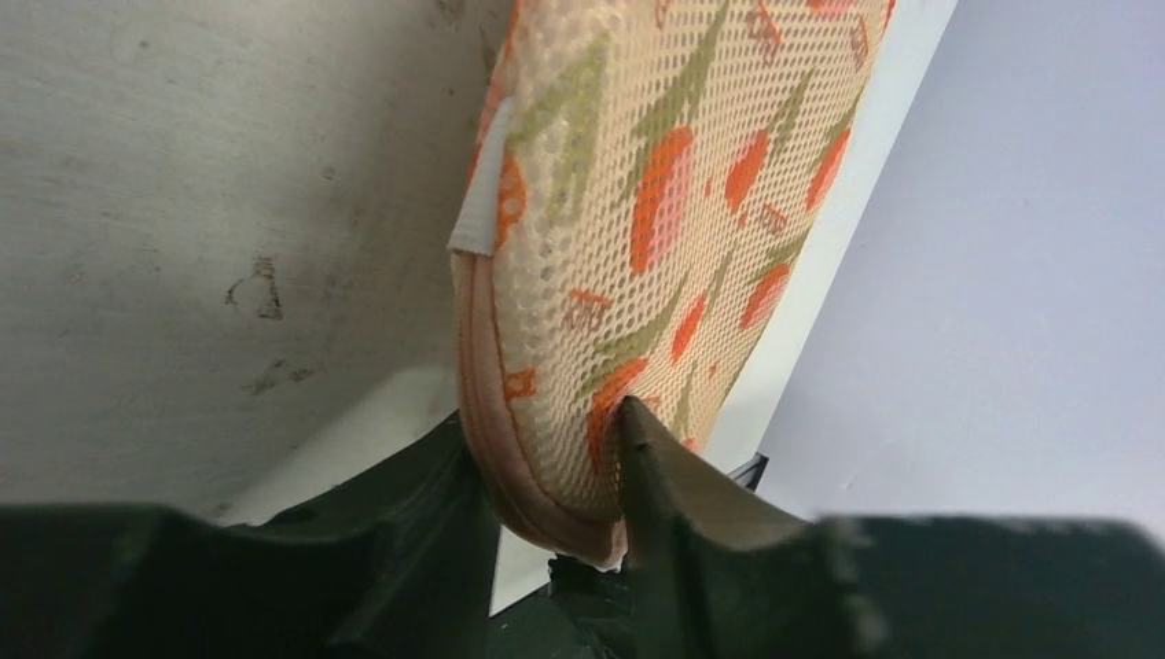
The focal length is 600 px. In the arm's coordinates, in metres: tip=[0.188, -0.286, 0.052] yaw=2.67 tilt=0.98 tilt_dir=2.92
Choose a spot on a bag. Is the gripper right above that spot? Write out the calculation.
Bag: at (660, 179)
Where the gripper would land: (440, 342)
Offset right in the picture: about 0.014 m
Offset up in the picture: about 0.059 m
Picture right, in the arm's axes = (cos(yaw), sin(yaw)) = (cos(2.67), sin(2.67)) = (-0.891, 0.454)
Picture up, in the arm's axes = (-sin(yaw), cos(yaw)) = (-0.454, -0.891)
Move = offset right * picture right + offset up * picture up = 0.014 * (-0.891, 0.454) + 0.059 * (-0.454, -0.891) = (-0.039, -0.046) m
Target = tip + move = (0.188, -0.286) + (-0.039, -0.046) = (0.149, -0.332) m
Length of the move = sqrt((-0.039)^2 + (-0.046)^2) = 0.060 m
Lined up (within 0.02 m)? 0.060 >= 0.02, so no
